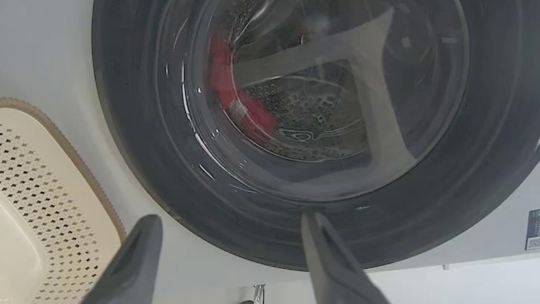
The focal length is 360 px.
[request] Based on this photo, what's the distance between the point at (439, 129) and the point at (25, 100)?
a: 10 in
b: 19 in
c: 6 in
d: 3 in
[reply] b
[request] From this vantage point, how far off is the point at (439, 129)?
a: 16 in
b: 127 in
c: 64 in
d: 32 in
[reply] a
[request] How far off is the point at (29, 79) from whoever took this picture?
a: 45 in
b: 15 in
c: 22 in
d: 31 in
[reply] b
